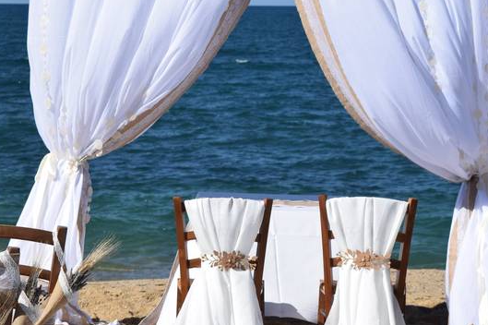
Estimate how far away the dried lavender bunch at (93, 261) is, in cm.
364.3
